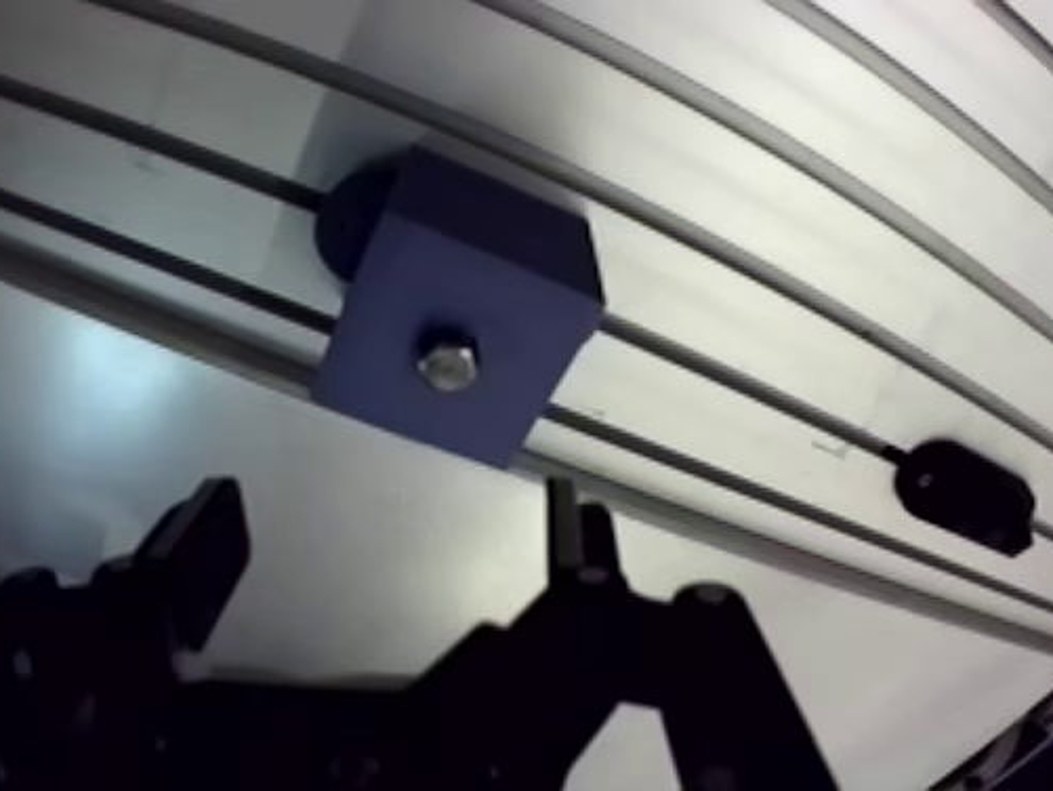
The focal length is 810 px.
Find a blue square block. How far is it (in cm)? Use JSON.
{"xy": [476, 270], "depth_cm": 24.1}
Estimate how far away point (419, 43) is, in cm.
26.3
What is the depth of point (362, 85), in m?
0.279
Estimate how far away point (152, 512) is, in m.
0.374
